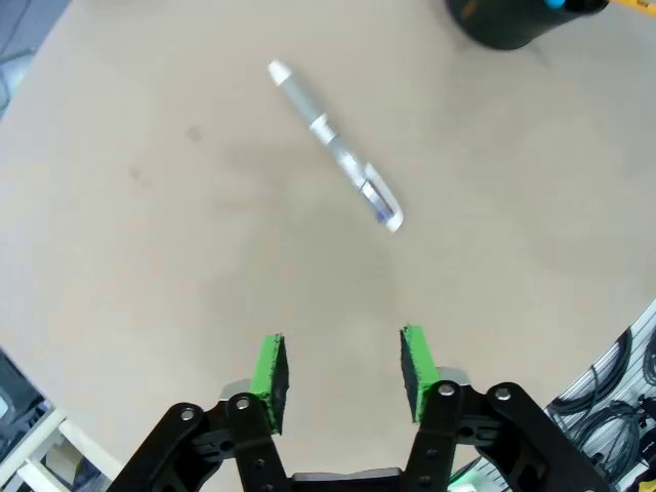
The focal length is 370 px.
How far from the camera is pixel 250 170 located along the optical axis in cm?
25.3

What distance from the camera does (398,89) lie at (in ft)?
0.766

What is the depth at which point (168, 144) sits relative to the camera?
24.7 cm

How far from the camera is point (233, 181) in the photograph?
25.6 cm

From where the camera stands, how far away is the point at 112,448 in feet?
1.156

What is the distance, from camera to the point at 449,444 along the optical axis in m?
0.083

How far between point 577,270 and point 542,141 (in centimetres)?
11.5

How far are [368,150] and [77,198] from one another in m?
0.244

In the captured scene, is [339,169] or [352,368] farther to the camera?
[352,368]

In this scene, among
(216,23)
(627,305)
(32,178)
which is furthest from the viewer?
(627,305)

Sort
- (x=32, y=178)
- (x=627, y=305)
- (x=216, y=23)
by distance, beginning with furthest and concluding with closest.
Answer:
(x=627, y=305) → (x=32, y=178) → (x=216, y=23)

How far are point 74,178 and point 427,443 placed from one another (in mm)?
319

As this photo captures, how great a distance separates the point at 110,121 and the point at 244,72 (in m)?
0.116

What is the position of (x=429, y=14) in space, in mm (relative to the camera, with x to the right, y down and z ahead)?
(67, -176, 214)

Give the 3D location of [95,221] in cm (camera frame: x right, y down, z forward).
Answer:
(-20.1, -3.6, 26.5)

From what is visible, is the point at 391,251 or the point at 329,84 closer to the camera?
the point at 329,84

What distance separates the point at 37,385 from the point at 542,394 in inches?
22.49

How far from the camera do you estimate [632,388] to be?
495mm

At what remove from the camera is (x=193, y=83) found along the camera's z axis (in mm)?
233

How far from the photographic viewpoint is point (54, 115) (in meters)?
0.235

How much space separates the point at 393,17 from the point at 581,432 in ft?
2.328

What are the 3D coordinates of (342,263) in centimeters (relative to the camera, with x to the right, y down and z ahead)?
(0.6, 0.0, 27.4)

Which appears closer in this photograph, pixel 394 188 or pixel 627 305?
pixel 394 188
